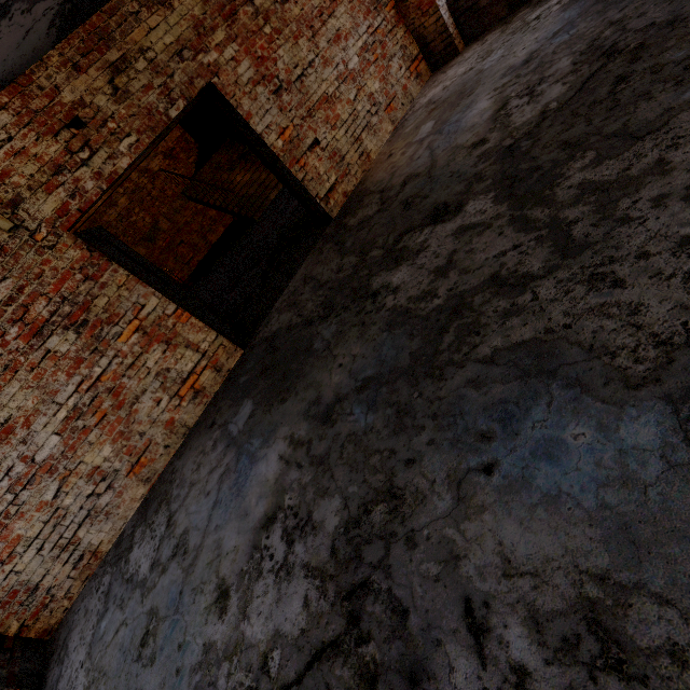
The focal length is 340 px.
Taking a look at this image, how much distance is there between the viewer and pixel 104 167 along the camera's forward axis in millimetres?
3555

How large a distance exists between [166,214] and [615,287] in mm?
11600

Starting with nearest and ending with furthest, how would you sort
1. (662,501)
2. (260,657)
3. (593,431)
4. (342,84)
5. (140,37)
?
(662,501)
(593,431)
(260,657)
(140,37)
(342,84)

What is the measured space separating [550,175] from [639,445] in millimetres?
2066

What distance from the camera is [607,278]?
1.77m

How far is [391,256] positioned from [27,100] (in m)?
3.67

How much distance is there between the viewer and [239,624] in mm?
2068

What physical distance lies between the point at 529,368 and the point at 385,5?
263 inches

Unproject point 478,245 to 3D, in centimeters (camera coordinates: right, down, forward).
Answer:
(101, -76, 262)

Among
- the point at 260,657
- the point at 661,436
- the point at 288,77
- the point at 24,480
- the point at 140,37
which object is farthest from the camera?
the point at 288,77

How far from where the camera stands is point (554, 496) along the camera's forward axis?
54.8 inches

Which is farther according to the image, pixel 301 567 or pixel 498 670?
pixel 301 567

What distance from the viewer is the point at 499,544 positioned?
1.42 m

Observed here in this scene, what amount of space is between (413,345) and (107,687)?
3374mm

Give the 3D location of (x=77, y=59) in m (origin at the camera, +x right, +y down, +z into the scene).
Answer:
(-2.61, -2.78, 3.36)

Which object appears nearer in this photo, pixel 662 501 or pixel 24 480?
pixel 662 501

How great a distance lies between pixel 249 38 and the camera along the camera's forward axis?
4305 millimetres

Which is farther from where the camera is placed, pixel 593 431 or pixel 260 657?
pixel 260 657

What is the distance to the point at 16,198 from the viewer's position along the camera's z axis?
10.5ft

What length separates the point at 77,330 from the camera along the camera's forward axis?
3533mm

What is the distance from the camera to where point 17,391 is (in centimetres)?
330

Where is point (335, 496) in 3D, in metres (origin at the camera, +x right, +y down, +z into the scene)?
(-0.06, 0.94, 2.14)

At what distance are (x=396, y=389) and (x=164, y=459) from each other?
128 inches
